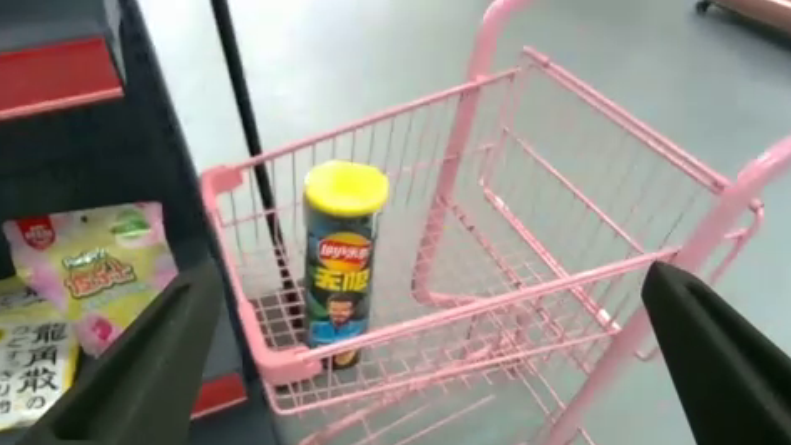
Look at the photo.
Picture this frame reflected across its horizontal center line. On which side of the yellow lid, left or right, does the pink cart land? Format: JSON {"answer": "right"}
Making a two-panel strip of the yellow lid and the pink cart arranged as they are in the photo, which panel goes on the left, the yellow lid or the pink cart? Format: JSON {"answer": "the yellow lid"}
